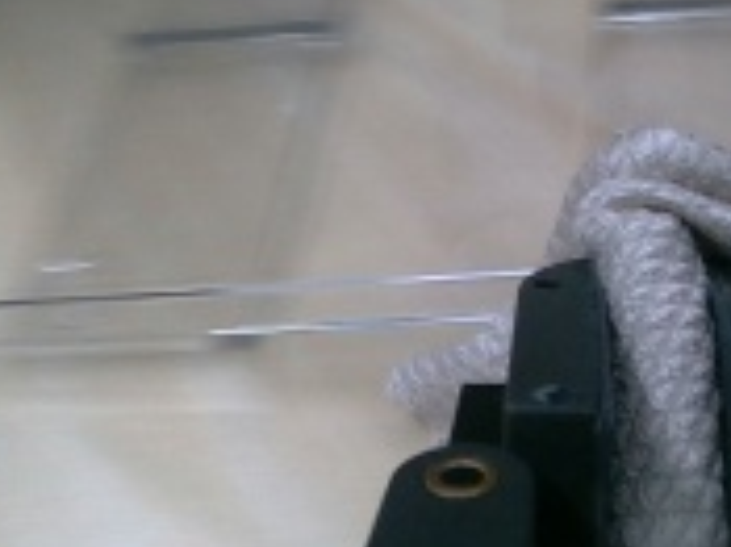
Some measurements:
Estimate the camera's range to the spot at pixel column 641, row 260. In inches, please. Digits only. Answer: 3.6
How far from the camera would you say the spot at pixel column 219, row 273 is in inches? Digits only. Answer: 6.5
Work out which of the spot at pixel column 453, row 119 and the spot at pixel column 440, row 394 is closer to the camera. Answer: spot at pixel column 440, row 394
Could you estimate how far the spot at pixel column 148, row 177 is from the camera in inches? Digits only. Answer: 7.4
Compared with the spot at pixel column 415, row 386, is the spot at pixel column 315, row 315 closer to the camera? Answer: no
